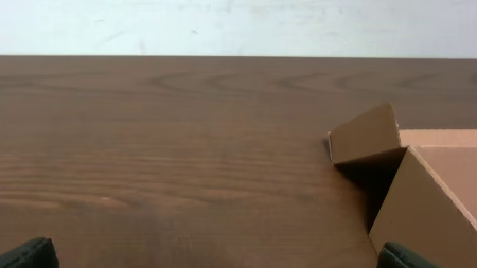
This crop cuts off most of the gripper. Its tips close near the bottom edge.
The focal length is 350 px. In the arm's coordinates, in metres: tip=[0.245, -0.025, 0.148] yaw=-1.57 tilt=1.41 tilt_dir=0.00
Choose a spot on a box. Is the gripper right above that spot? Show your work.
Box: at (471, 179)
Going straight down, the gripper lands: below the picture
Offset right in the picture ≈ 0.204 m
Offset up in the picture ≈ 0.143 m
Picture right, in the arm's axes = (cos(yaw), sin(yaw)) = (cos(-1.57), sin(-1.57)) = (0.001, -1.000)
Picture up, in the arm's axes = (-sin(yaw), cos(yaw)) = (1.000, 0.001)
Move = offset right × picture right + offset up × picture up = 0.204 × (0.001, -1.000) + 0.143 × (1.000, 0.001) = (0.143, -0.204) m
New position = tip + move = (0.245, -0.025) + (0.143, -0.204) = (0.388, -0.229) m
Distance to move = √(0.143² + (-0.204)²) = 0.249 m
Lined up (within 0.02 m)? 0.249 ≥ 0.02, so no
